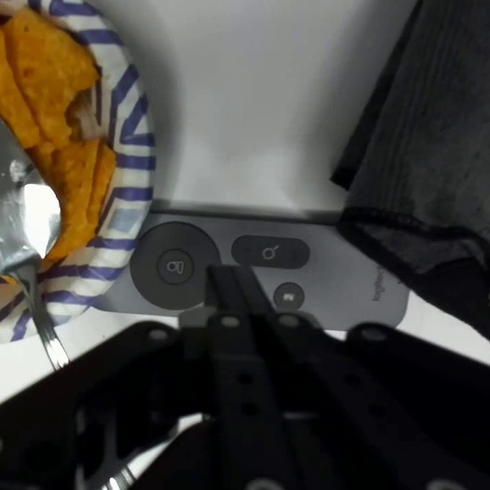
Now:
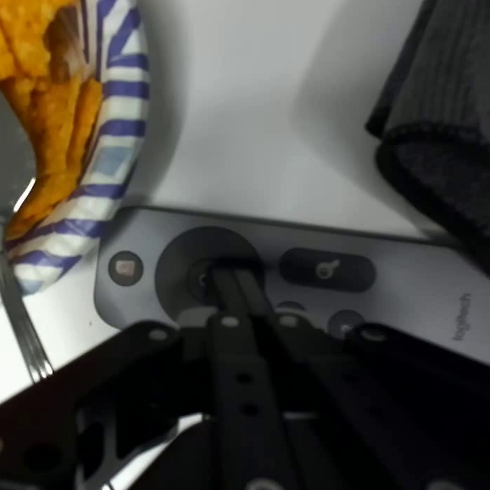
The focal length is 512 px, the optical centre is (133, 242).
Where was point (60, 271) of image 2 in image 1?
[84, 307]
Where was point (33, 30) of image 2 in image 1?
[56, 108]
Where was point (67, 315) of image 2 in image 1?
[83, 330]
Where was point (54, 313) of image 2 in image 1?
[72, 328]
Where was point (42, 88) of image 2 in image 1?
[60, 147]
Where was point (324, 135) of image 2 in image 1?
[296, 183]
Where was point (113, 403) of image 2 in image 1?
on the gripper
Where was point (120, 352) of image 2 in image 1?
on the gripper
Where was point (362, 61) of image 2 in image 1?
[328, 122]
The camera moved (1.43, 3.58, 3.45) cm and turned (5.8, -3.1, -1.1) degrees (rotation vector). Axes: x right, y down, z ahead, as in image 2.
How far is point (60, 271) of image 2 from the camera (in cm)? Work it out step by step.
Match in image 1: (84, 307)
Lens distortion: small
Corrected for the turn = (84, 307) rotated by (-5.8, 3.1, 1.1) degrees = (109, 359)
Disparity in y = 359 − 271 = 88 px
Pixels from centre = 359 − 242 = 117 px
Depth = (focal length × move down − pixels from centre × move ahead) ÷ disparity = (512 × 3.58 − 117 × 3.45) ÷ 88 = (1832.96 − 403.65) ÷ 88 = 1429.31 ÷ 88 = 16.2 cm
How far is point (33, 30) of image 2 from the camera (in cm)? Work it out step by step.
Match in image 1: (56, 108)
Lens distortion: small
Corrected for the turn = (56, 108) rotated by (-5.8, 3.1, 1.1) degrees = (87, 162)
Disparity in y = 162 − 30 = 132 px
Pixels from centre = 162 − 242 = -80 px
Depth = (focal length × move down − pixels from centre × move ahead) ÷ disparity = (512 × 3.58 − (-80) × 3.45) ÷ 132 = (1832.96 − (-276)) ÷ 132 = 2108.96 ÷ 132 = 16.0 cm
